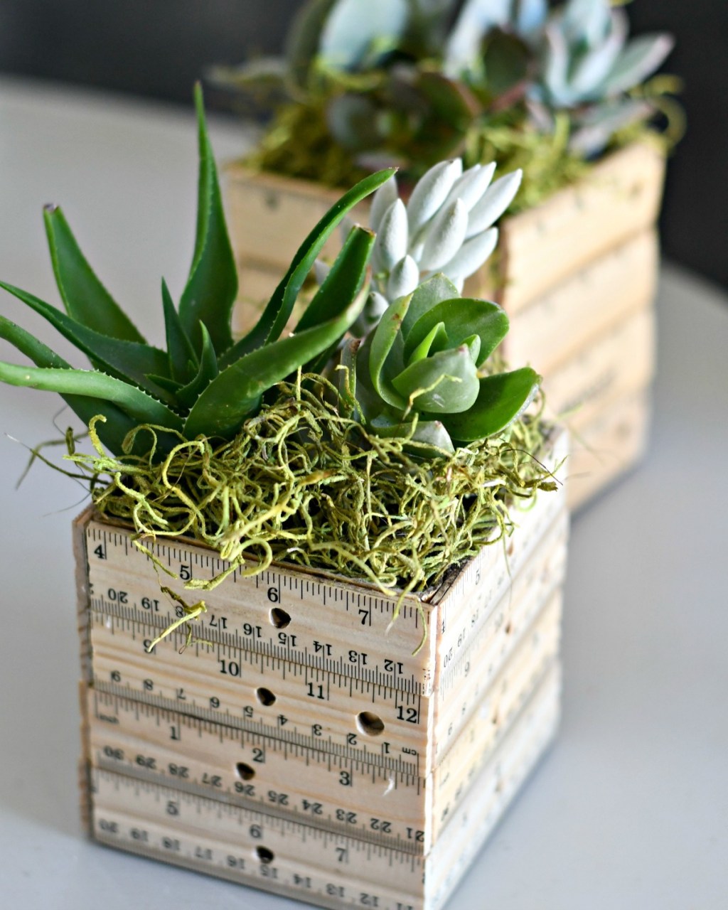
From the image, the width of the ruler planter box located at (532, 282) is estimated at 4.8 in.
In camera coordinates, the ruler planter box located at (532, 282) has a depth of 25.4 in.
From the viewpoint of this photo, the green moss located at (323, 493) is 18.5 in away.
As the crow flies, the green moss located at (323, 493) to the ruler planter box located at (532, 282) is 7.8 in.
